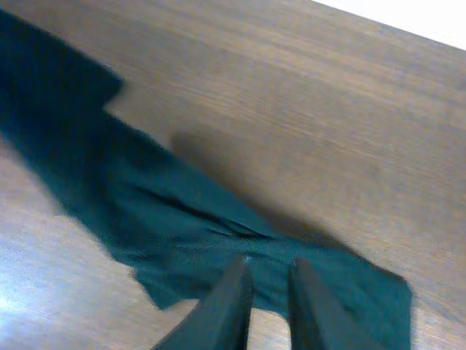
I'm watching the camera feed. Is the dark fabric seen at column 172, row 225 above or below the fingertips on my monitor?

above

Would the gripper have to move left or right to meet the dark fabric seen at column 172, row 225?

left

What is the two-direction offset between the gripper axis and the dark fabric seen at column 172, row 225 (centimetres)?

left 12.3 centimetres, down 15.3 centimetres

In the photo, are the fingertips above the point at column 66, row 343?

yes

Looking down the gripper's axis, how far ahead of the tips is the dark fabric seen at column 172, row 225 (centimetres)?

26.3 centimetres

